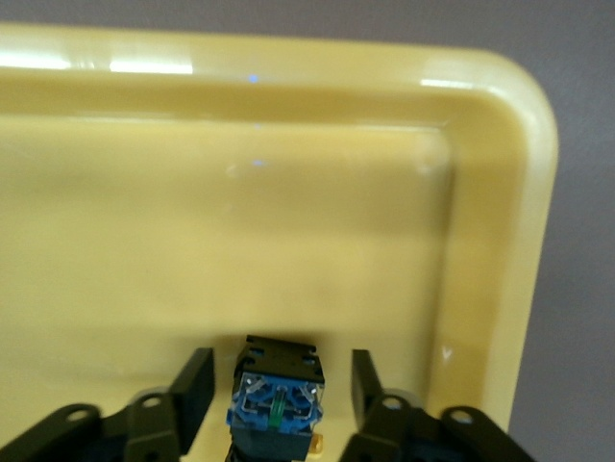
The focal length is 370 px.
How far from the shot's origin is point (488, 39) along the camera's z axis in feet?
0.476

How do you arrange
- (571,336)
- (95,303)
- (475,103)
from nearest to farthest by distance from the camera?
1. (475,103)
2. (95,303)
3. (571,336)

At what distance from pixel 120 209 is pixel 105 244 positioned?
1.6cm

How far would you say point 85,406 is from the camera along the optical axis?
0.110 metres

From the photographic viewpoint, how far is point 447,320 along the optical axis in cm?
17.0

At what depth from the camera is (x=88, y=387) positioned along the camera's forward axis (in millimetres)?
163

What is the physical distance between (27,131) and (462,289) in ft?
0.604

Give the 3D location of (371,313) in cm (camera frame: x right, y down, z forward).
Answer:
(2.8, 3.7, 16.9)

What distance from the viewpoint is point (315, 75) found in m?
0.118

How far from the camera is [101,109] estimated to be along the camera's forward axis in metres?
0.132

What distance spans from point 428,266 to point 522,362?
0.073m

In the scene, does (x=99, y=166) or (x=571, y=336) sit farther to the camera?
(x=571, y=336)

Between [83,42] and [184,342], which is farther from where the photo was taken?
[184,342]

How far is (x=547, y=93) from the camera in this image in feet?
0.500

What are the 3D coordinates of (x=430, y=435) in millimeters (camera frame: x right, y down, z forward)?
(35, 58, 106)

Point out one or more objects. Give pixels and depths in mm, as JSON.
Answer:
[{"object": "yellow button", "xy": [277, 400], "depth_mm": 144}]

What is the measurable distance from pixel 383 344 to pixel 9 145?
17.3 cm

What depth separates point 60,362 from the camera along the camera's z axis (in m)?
0.159
